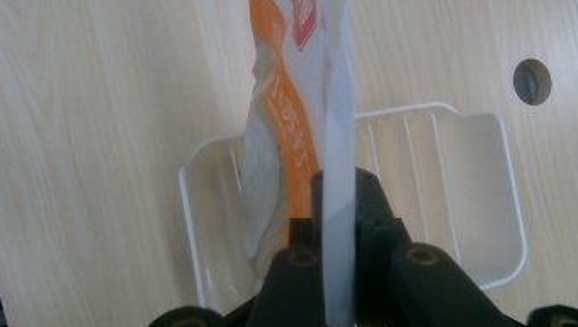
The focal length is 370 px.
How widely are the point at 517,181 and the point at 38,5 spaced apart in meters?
0.46

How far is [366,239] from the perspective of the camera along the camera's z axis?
0.08 meters

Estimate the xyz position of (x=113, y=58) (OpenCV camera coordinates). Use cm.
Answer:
(-14.2, -8.4, 30.6)

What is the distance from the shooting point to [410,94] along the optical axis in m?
0.35

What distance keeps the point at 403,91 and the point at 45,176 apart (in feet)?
1.03

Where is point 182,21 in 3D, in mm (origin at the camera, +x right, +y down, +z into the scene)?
(-89, -119, 317)

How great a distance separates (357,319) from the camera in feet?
0.25

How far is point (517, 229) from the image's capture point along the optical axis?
26.3cm

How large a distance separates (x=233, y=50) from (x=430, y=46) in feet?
0.62

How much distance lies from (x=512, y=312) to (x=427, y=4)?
0.32m

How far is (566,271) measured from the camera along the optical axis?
0.37 meters

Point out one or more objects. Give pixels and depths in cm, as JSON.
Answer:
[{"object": "ribbed tray", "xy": [473, 179], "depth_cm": 29.6}]

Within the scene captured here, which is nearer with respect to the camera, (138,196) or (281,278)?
(281,278)

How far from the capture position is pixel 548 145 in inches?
14.83

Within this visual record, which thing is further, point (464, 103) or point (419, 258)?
point (464, 103)

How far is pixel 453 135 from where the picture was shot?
0.31 m

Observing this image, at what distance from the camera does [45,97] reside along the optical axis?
11.67 inches

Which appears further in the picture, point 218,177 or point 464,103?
point 464,103
